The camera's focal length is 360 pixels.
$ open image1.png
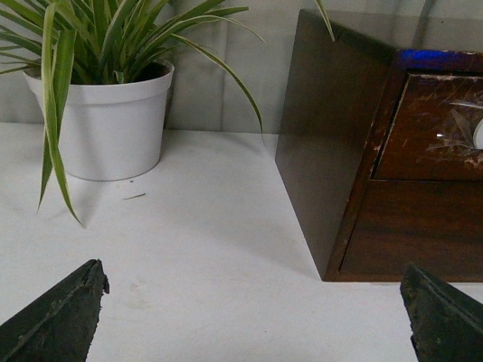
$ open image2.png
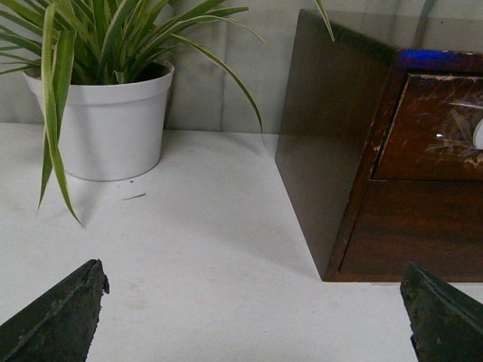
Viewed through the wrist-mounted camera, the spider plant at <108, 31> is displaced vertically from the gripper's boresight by 3.9 cm up.
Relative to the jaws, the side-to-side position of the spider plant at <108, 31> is 12.1 cm left.
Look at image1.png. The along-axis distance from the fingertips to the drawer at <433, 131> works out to 16.9 cm.
